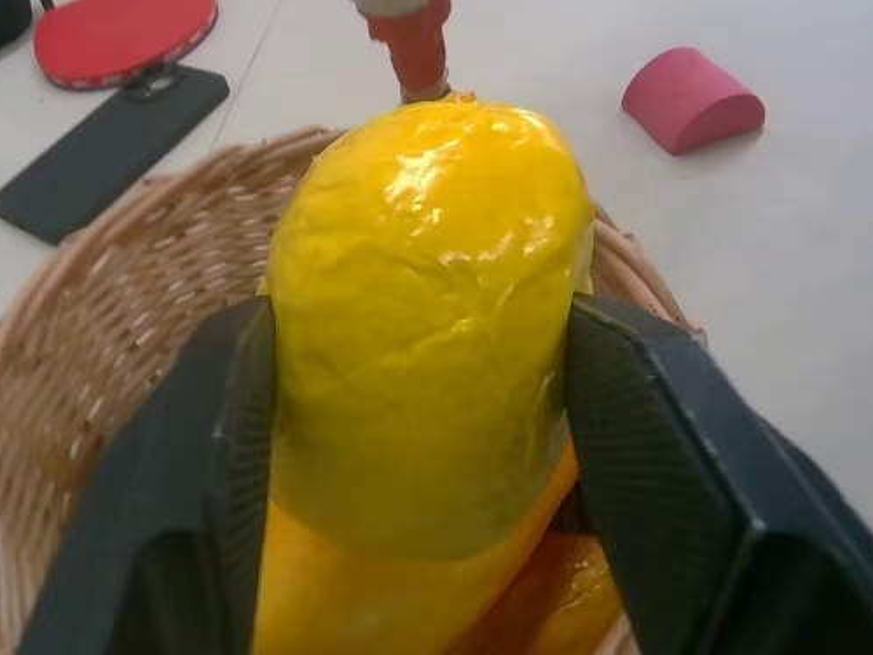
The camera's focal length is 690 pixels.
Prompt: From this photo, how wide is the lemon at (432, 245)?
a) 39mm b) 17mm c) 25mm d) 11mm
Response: a)

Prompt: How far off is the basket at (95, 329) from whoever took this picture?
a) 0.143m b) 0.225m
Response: b)

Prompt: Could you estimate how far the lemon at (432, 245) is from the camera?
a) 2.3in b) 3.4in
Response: b)

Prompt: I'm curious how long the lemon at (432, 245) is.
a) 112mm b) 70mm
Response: b)

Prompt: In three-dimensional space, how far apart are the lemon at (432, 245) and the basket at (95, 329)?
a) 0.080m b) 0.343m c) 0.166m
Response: c)

